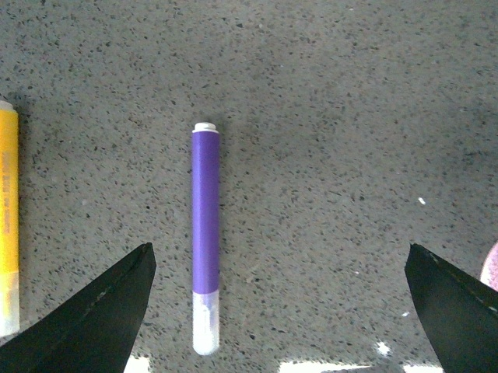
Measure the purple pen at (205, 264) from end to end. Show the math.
Real size ≈ 13.4 cm
Endpoints: (205, 123), (205, 354)
Size in pixels = 354 − 123 = 231 px
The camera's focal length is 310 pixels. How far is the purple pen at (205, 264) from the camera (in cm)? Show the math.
Depth = focal length × real size / size in pixels = 310 × 13.4 / 231 = 18.0 cm
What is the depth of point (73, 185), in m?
0.183
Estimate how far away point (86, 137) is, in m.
0.183
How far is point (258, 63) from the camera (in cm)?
18.9
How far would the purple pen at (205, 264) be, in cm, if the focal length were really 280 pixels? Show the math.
Depth = focal length × real size / size in pixels = 280 × 13.4 / 231 = 16.2 cm
